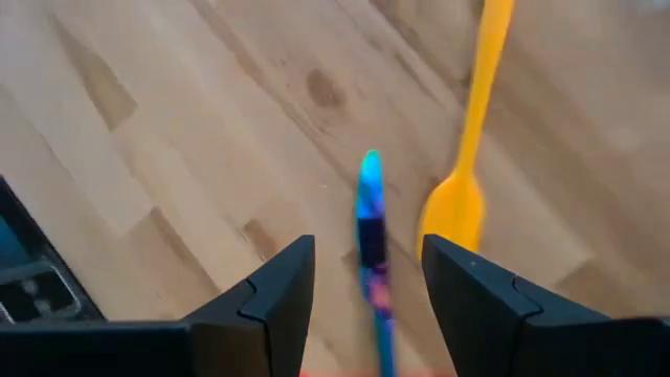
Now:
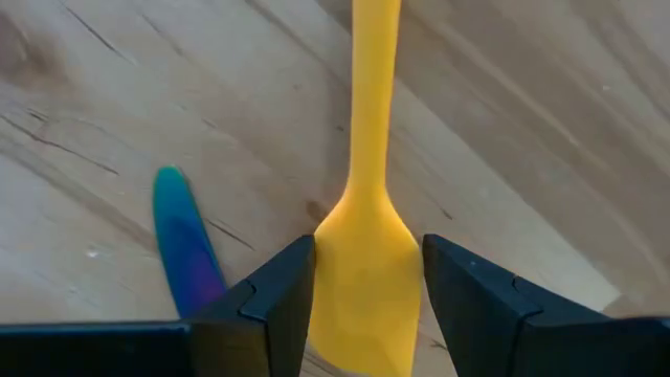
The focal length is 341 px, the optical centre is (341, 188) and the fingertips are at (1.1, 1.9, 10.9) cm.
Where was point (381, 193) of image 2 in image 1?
[470, 177]
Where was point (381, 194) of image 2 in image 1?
[470, 177]
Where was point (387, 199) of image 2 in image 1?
[474, 181]
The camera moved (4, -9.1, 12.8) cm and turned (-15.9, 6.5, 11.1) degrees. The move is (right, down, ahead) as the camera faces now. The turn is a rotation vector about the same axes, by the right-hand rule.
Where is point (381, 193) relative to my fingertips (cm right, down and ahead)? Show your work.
In image 1: (470, 177)
Lens distortion: small
With the camera's turn undone = (470, 177) rotated by (15.9, -6.5, -11.1) degrees = (420, 59)
Disparity in y = 59 - 193 = -134 px
Pixels from centre = 59 - 188 = -129 px
Depth = (focal length * move down - pixels from centre * move ahead) / disparity = (341 * (-9.1) - (-129) * 12.8) / (-134) = (-3103.1 - (-1651.2)) / (-134) = -1451.9 / (-134) = 10.8 cm
Right of the camera = (x - centre x) * depth / focal length = (381 - 341) * 10.8 / 341 = 1.3 cm
Down from the camera = (y - centre y) * depth / focal length = (193 - 188) * 10.8 / 341 = 0.2 cm
Offset = (right, down, depth) - fingertips = (1.3, 0.2, 10.8) - (1.1, 1.9, 10.9) = (0.2, -1.7, -0.1) cm
Between the fingers? maybe
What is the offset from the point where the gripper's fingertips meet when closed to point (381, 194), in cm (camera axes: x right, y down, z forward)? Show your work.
In image 1: (470, 177)
Lens distortion: small
With the camera's turn undone = (470, 177) rotated by (15.9, -6.5, -11.1) degrees = (420, 59)
Disparity in y = 59 - 194 = -135 px
Pixels from centre = 59 - 188 = -129 px
Depth = (focal length * move down - pixels from centre * move ahead) / disparity = (341 * (-9.1) - (-129) * 12.8) / (-135) = (-3103.1 - (-1651.2)) / (-135) = -1451.9 / (-135) = 10.8 cm
Right of the camera = (x - centre x) * depth / focal length = (381 - 341) * 10.8 / 341 = 1.3 cm
Down from the camera = (y - centre y) * depth / focal length = (194 - 188) * 10.8 / 341 = 0.2 cm
Offset = (right, down, depth) - fingertips = (1.3, 0.2, 10.8) - (1.1, 1.9, 10.9) = (0.2, -1.7, -0.1) cm
Between the fingers? maybe
